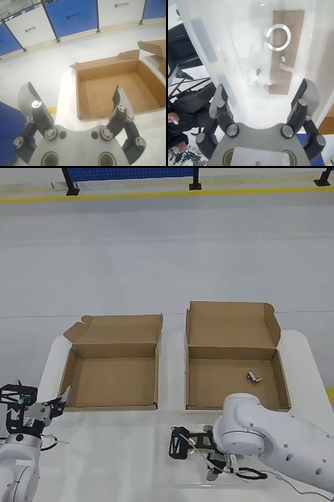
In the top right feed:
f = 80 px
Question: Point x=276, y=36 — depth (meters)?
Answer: 0.15 meters.

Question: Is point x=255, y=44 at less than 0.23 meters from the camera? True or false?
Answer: True.

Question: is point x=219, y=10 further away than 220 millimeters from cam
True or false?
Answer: False.

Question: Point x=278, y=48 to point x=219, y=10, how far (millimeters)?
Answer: 143 millimeters.

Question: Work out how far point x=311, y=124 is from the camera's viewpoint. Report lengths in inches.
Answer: 3 inches.

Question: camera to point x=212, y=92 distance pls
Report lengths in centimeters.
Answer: 77 centimeters.

